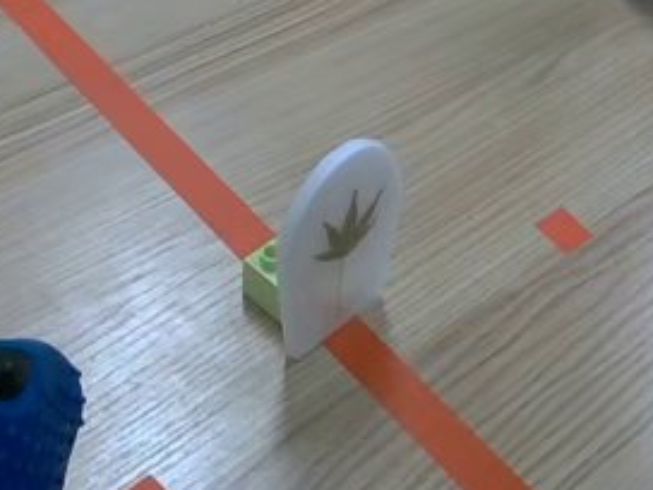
Is it point [334, 428] or point [157, 147] that's closer to the camera?
Answer:
point [334, 428]
Compute the depth of point [42, 207] in camera coordinates. I need it in mm. Digits only.
Answer:
381
Compute the depth of point [186, 325] in camera coordinates. I need it in mm. Digits only.
Answer:
353
Tell me if point [51, 30] is farther away than point [128, 414]. (yes/no)
Answer:
Yes.
